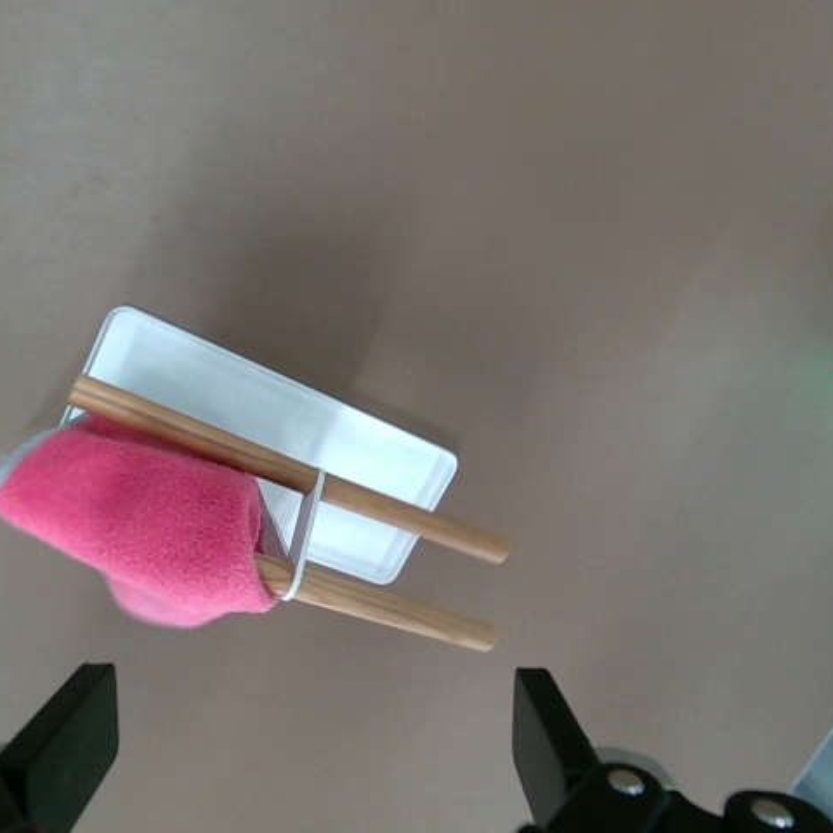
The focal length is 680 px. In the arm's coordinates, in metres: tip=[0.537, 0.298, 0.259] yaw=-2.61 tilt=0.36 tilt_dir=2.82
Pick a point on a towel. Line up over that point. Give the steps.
Towel: pixel (157, 516)
Going straight down, the gripper lands at: (253, 443)
Gap right in the image ≈ -0.043 m
Gap up in the image ≈ -0.013 m
Image right, in the arm's axes = (cos(yaw), sin(yaw)) = (cos(-2.61), sin(-2.61)) = (-0.862, -0.507)
Image up, in the arm's axes = (-sin(yaw), cos(yaw)) = (0.507, -0.862)
Move = gap right · image right + gap up · image up = -0.043 · (-0.862, -0.507) + (-0.013) · (0.507, -0.862) = (0.030, 0.033) m
Target = tip + move = (0.537, 0.298) + (0.030, 0.033) = (0.567, 0.331) m
Distance to move = √(0.030² + 0.033²) = 0.045 m
Lined up before the move (within 0.02 m)? 0.045 ≥ 0.02, so no
